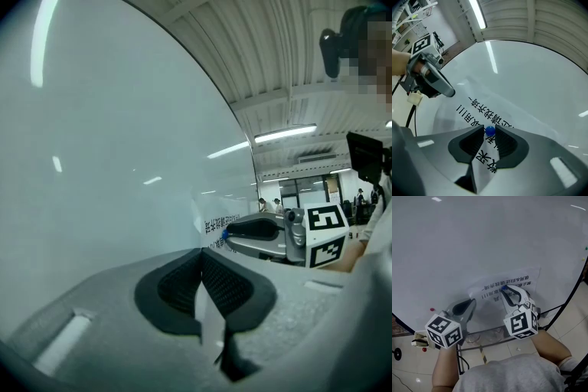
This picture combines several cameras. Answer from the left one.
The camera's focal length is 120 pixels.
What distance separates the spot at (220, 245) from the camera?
approx. 184 mm

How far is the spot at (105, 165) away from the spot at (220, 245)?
approx. 188 mm

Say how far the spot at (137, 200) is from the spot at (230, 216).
approx. 197 mm

